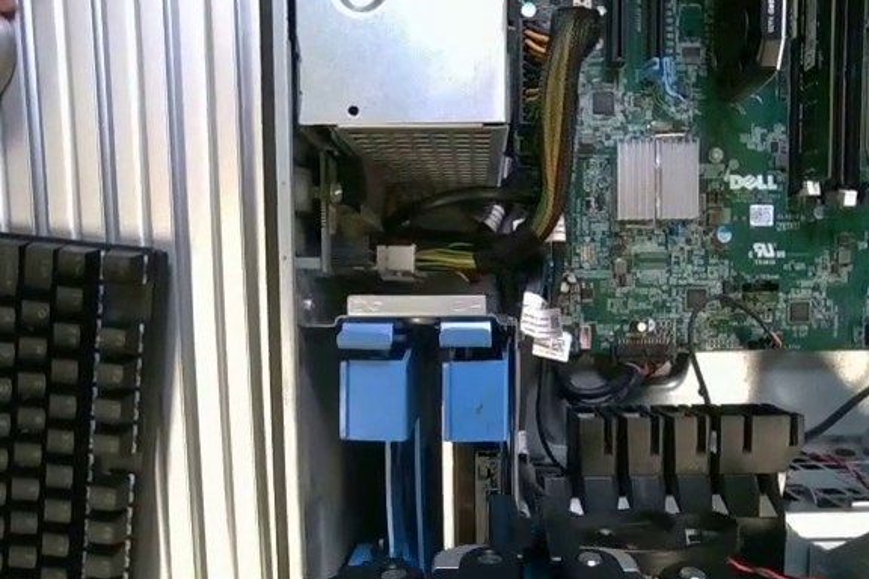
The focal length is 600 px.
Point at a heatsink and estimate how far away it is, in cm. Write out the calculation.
Pixel: (658, 171)
Edges: (658, 137), (658, 220)
Size in pixels = 220 - 137 = 83 px
Real size ≈ 4.4 cm
Distance from the camera = focal length * real size / size in pixels = 600 * 4.4 / 83 = 31.8 cm
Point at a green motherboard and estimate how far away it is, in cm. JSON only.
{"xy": [866, 273], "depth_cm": 32.8}
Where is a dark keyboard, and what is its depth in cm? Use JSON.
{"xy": [82, 303], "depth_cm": 31.6}
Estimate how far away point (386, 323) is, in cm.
19.4
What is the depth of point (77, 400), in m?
0.32
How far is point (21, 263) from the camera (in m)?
0.31
